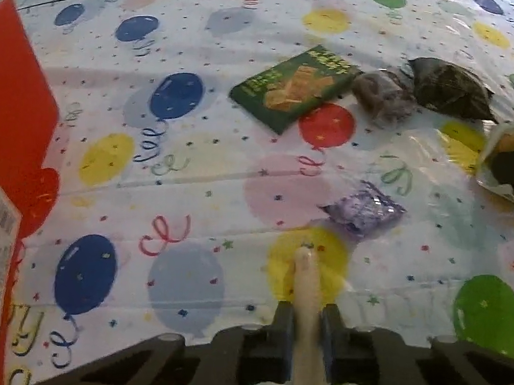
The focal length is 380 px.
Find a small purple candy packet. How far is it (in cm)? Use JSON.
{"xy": [367, 210], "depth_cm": 19.5}
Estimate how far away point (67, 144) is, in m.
0.218
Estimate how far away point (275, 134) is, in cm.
22.9
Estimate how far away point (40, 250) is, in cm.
17.5
